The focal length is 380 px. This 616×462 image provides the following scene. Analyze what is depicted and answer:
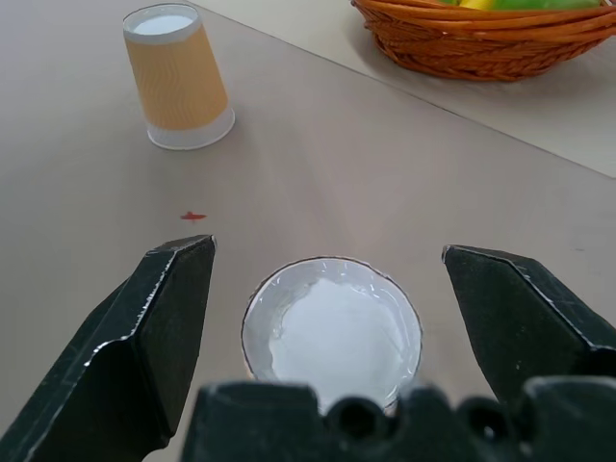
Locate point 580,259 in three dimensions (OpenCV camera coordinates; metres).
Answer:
(0.165, 0.018, 0.225)

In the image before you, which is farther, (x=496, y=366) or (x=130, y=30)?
(x=130, y=30)

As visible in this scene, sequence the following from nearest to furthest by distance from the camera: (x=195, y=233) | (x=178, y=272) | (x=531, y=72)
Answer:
(x=178, y=272) → (x=195, y=233) → (x=531, y=72)

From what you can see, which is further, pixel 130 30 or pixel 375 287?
pixel 130 30

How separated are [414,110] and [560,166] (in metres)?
0.12

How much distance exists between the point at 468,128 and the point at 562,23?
0.09 m

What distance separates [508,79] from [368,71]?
5.01 inches

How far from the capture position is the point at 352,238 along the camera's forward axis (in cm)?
23.8

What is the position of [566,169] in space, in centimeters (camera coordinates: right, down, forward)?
(19.3, -4.3, 27.7)

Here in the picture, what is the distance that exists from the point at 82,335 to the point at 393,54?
1.247 feet

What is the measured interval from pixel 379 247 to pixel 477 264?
0.480 ft

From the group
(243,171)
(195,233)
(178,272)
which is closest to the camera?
(178,272)

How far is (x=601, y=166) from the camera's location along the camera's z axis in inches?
10.98

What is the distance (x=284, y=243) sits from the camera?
23.6cm

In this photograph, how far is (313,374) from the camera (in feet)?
0.40

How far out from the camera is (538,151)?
291 millimetres

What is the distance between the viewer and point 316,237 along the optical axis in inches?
9.43

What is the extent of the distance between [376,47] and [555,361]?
1.308 ft

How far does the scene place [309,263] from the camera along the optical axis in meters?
0.14

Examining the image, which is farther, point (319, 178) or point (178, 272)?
point (319, 178)

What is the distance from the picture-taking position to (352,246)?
23.4cm

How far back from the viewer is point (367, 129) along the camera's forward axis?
31.0cm

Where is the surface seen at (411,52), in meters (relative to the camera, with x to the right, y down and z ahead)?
(0.097, -0.159, 0.342)
